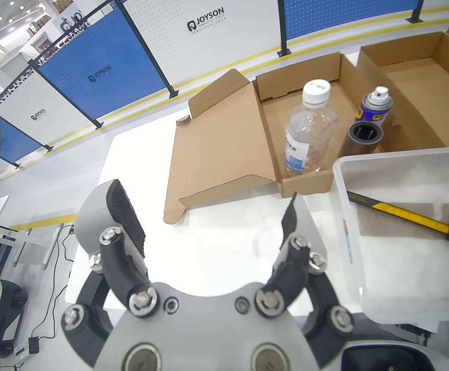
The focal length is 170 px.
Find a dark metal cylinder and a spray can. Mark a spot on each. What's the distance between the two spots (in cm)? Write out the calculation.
Dark metal cylinder: pixel (363, 135), depth ≈ 27.3 cm
Spray can: pixel (376, 104), depth ≈ 25.0 cm
Gap across the image ≈ 4.5 cm
Depth gap = 27.3 - 25.0 = 2.3 cm
Straight-line distance = sqrt(gap across the image^2 + depth gap^2) = sqrt(4.5^2 + 2.3^2) = 5.1 cm
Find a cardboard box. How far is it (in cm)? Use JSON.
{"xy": [229, 148], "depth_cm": 38.2}
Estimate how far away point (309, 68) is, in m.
0.397
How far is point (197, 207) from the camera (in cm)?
39.6
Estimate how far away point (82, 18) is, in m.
1.569
